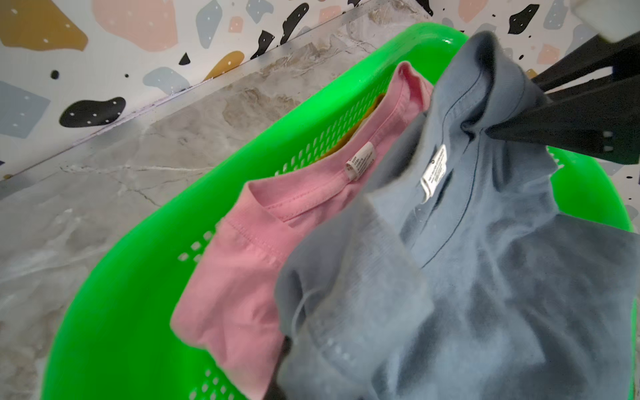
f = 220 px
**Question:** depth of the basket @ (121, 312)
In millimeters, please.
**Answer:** 86mm

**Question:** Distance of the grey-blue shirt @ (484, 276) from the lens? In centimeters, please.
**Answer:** 15cm

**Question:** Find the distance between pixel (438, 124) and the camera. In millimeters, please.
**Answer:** 117mm

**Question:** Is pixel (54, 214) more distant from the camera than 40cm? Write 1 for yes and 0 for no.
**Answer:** 0

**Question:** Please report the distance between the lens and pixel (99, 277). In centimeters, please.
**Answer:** 8cm

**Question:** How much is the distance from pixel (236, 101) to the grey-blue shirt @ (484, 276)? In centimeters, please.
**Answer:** 27cm

